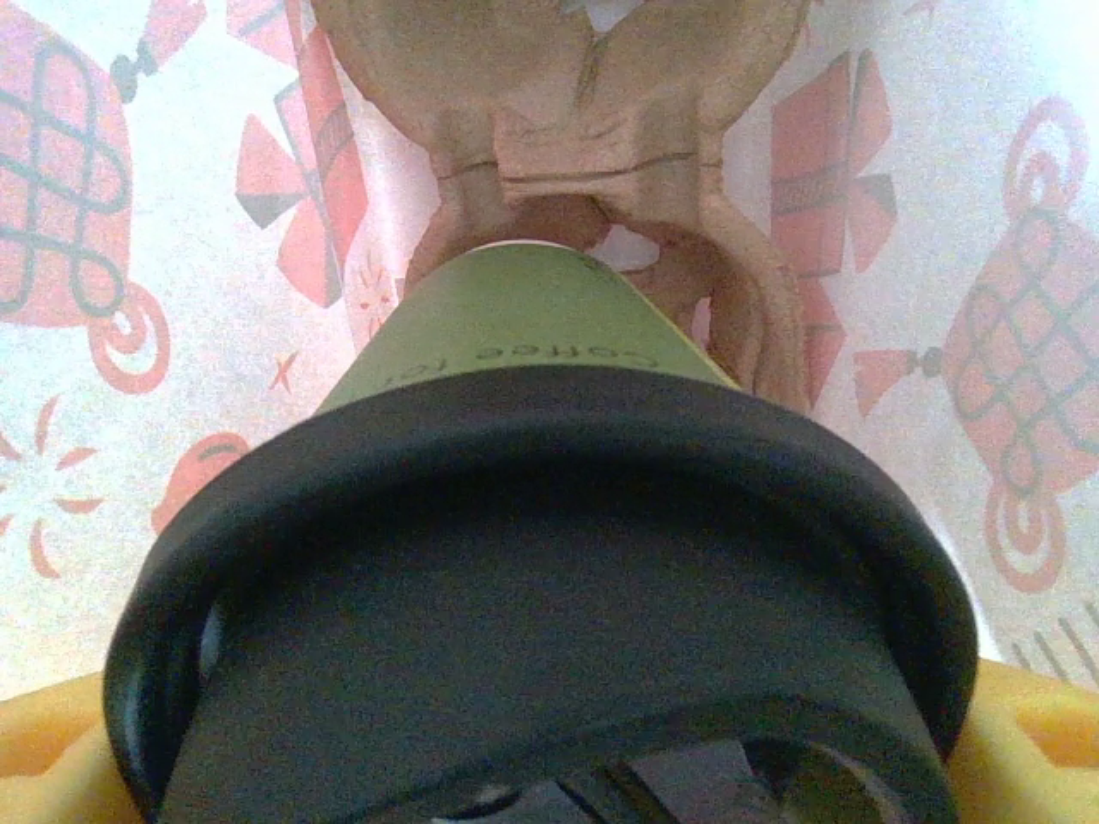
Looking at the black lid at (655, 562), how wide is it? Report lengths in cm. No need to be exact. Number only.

3

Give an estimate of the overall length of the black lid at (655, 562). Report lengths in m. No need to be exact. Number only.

0.08

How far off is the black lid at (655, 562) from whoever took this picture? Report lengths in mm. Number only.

57

